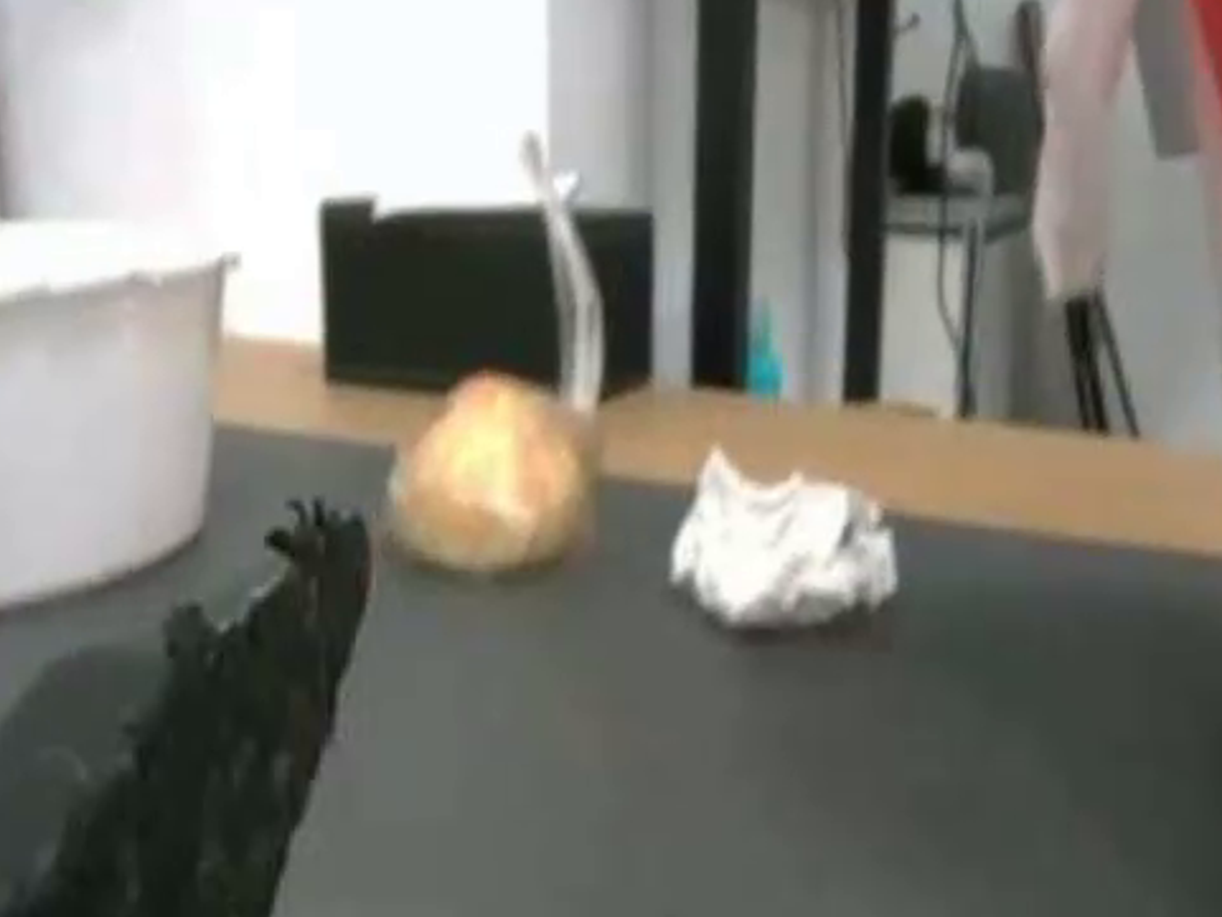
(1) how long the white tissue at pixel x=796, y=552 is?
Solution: ~87 millimeters.
